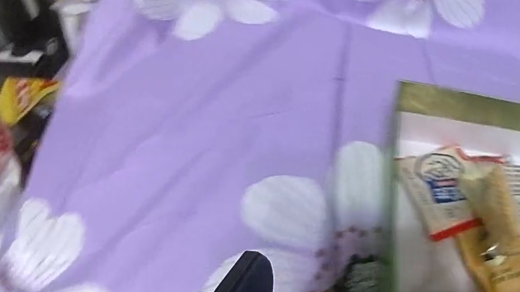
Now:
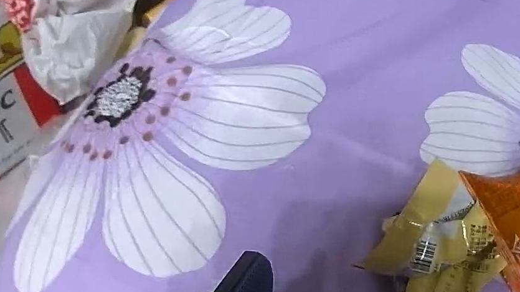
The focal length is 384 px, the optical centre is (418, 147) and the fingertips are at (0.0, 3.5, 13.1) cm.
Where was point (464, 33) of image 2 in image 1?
[247, 172]
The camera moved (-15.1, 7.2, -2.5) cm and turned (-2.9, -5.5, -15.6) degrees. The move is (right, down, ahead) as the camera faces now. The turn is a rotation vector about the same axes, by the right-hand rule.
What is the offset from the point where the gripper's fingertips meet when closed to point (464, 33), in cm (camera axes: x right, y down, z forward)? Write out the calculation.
Same point in image 1: (247, 172)
Lens distortion: too large to triangulate
Depth ≈ 32.7 cm
Right of the camera ≈ 4.1 cm
Down from the camera ≈ -10.0 cm
From the fingertips = (right, down, depth) - fingertips = (4.1, -10.0, 32.7) - (0.0, 3.5, 13.1) = (4.1, -13.5, 19.6) cm
Would the fingertips close on that exact spot? no
